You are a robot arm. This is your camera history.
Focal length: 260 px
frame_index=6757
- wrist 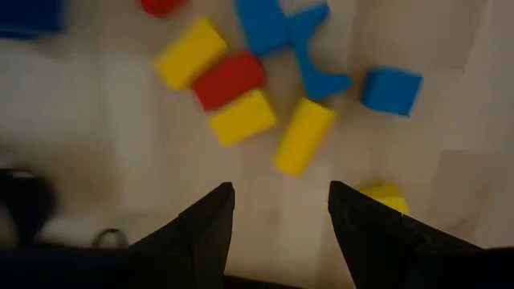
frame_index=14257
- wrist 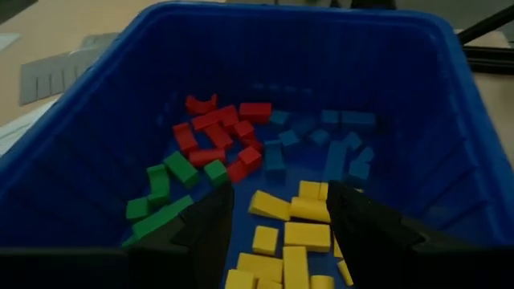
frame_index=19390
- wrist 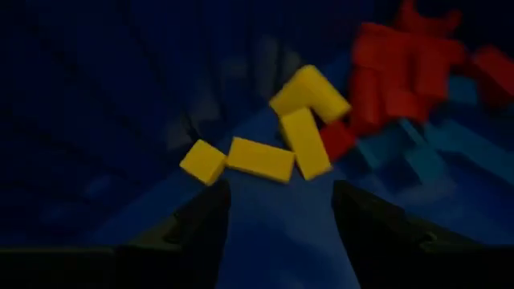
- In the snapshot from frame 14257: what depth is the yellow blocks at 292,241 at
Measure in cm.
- Somewhere near 34.6 cm.
